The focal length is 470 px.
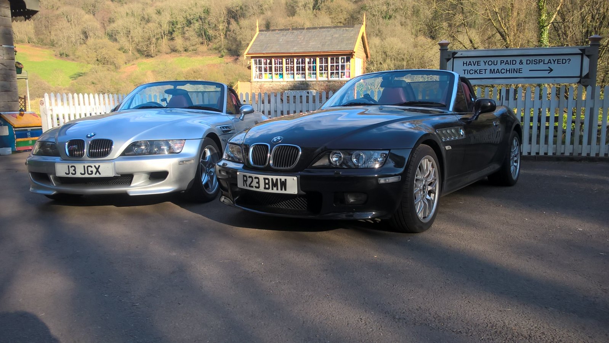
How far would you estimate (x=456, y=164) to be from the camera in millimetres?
4516

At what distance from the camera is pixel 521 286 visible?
2.85m

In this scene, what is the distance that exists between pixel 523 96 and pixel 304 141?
10.3m

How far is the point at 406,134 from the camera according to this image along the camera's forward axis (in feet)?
12.4

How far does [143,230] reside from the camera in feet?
14.0

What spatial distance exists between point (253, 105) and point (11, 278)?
9831mm

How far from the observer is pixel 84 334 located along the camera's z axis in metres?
2.32

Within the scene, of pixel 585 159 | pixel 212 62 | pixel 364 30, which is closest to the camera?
pixel 585 159

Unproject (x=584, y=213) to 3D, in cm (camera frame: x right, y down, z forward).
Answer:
(277, 42, 467)

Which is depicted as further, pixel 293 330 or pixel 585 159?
pixel 585 159

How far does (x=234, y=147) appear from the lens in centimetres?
430

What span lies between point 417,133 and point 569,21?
13.7 meters

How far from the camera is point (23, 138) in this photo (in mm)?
11594

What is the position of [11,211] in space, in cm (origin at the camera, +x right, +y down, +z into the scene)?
(-313, 42, 504)

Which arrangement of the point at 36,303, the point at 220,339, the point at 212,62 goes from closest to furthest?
the point at 220,339, the point at 36,303, the point at 212,62

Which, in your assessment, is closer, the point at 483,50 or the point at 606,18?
the point at 483,50

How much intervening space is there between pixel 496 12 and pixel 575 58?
722 centimetres

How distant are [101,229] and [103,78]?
158 feet

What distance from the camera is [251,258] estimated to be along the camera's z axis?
3.45 meters

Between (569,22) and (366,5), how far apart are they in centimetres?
5261

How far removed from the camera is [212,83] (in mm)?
6762

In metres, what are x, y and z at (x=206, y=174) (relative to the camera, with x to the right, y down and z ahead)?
(-1.11, 0.04, 5.34)

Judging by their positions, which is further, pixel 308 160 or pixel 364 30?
pixel 364 30
